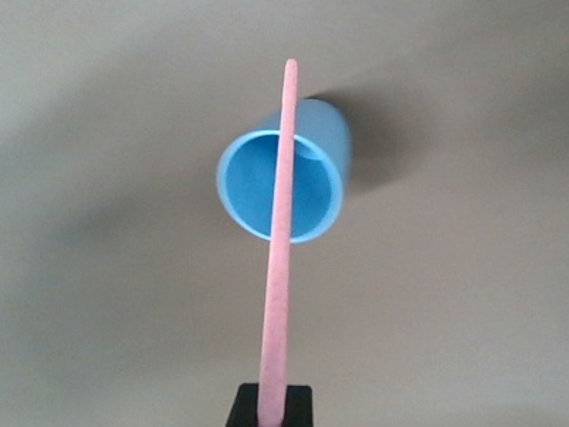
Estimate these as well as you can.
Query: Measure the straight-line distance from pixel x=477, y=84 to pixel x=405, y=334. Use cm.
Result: 24.0 centimetres
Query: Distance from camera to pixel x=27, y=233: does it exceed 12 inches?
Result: Yes
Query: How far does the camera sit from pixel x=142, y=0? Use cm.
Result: 41.5 centimetres
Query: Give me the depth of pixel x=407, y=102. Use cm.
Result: 40.2 centimetres
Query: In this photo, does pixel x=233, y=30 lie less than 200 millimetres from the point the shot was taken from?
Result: No
